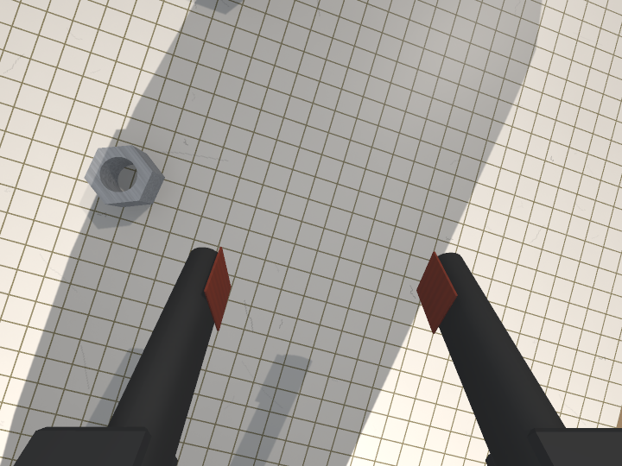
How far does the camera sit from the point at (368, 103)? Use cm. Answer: approx. 18.9 centimeters
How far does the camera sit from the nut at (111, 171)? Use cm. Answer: approx. 16.5 centimeters
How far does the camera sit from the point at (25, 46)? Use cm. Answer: approx. 16.9 centimeters
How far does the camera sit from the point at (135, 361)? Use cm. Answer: approx. 17.3 centimeters
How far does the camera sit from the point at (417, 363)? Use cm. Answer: approx. 19.0 centimeters
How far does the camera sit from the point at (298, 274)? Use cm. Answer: approx. 18.3 centimeters
